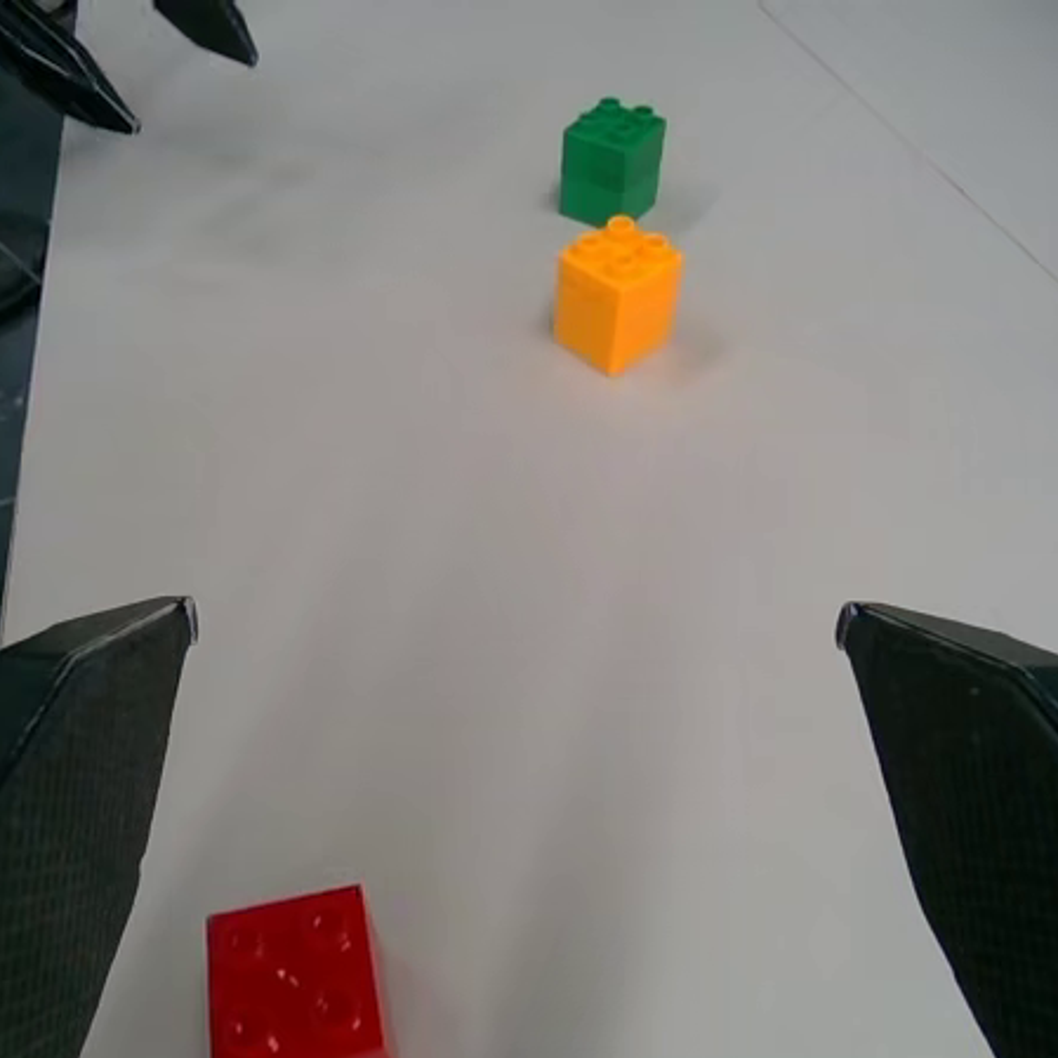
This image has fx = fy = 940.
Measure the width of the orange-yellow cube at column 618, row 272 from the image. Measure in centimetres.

approx. 4.0 cm

